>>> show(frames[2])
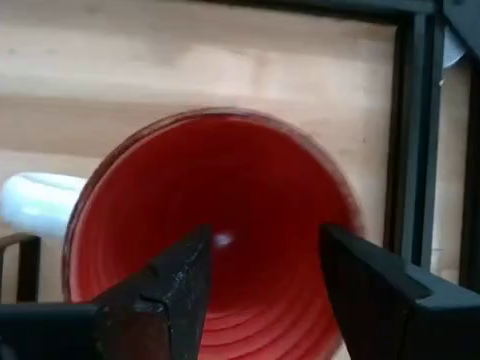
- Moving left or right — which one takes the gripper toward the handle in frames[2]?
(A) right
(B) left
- (B)
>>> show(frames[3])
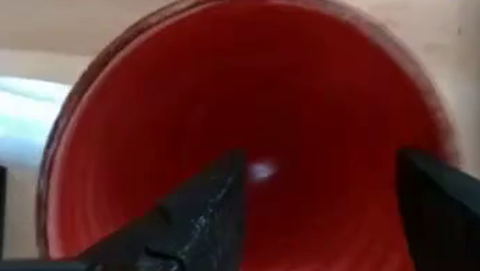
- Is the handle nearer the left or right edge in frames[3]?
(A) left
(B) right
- (A)
